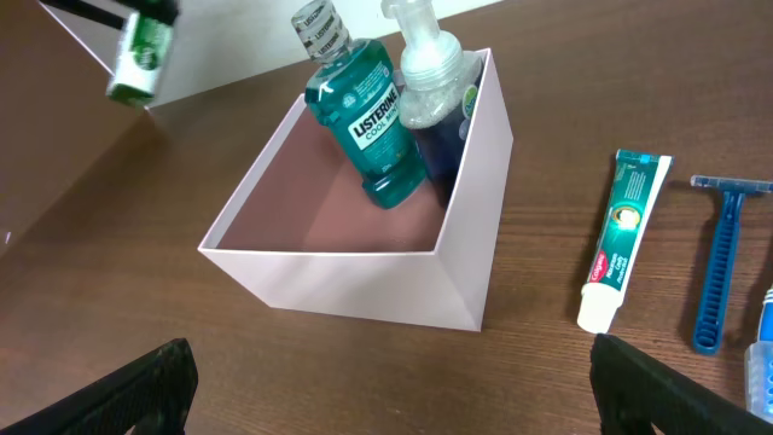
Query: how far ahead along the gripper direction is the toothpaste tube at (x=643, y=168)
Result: 7.5 inches
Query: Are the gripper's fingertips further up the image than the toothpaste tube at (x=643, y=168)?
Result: no
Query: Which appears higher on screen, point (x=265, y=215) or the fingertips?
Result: point (x=265, y=215)
